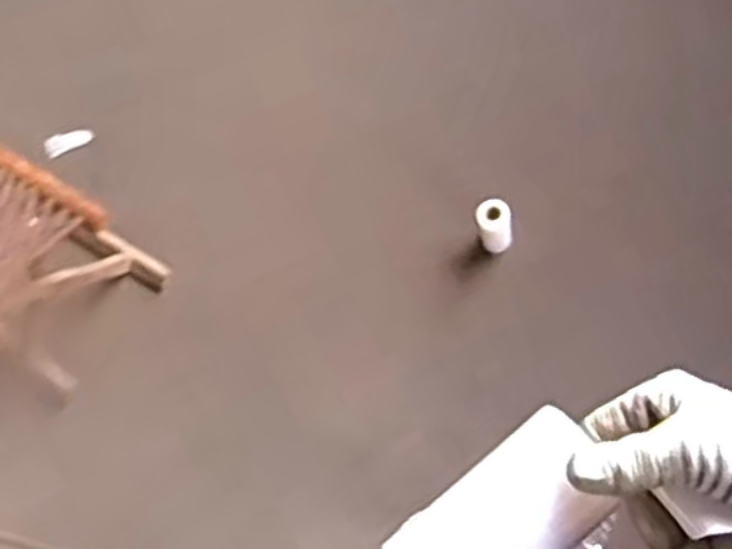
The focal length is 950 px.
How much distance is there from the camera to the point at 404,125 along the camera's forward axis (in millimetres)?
1788

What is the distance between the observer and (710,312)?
1530 mm

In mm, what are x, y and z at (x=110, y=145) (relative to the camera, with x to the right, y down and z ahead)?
(-466, -245, 1881)

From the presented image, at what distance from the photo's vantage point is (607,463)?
1.332 ft

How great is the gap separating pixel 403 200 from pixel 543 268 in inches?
10.44

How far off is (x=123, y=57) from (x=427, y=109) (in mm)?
646

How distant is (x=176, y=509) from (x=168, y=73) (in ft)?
2.892

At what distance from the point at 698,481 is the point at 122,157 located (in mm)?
1619

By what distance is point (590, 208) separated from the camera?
5.525 ft

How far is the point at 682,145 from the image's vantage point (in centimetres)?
165.6

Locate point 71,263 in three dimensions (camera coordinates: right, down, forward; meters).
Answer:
(-0.466, -0.023, 1.663)

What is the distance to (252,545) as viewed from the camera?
1.452 meters

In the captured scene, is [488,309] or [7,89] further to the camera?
[7,89]

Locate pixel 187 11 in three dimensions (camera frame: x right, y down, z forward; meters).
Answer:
(-0.358, -0.545, 2.024)

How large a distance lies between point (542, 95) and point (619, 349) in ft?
1.610

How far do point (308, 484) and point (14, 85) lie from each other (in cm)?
103.9

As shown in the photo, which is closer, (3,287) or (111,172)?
(3,287)

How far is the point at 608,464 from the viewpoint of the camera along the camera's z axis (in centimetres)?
40.6

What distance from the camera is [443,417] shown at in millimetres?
1412

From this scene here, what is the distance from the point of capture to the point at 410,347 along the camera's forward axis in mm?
1443
